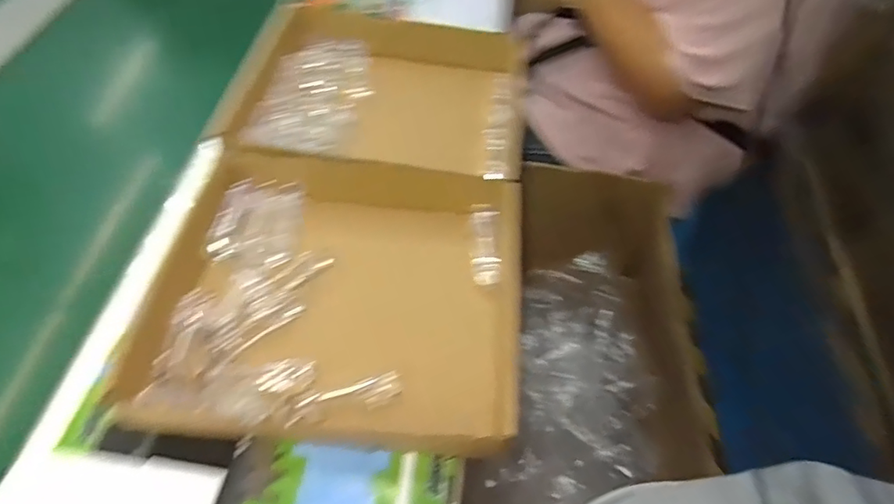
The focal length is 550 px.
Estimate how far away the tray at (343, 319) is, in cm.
51.4
